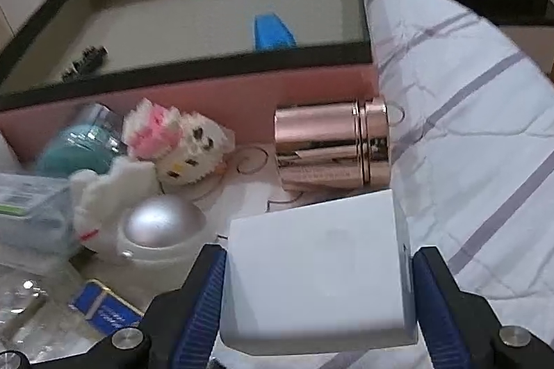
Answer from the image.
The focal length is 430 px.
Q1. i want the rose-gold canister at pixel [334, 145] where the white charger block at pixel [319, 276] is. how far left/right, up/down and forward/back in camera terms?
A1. 7 mm to the left, 33 mm down, 87 mm back

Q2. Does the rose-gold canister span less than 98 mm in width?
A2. Yep

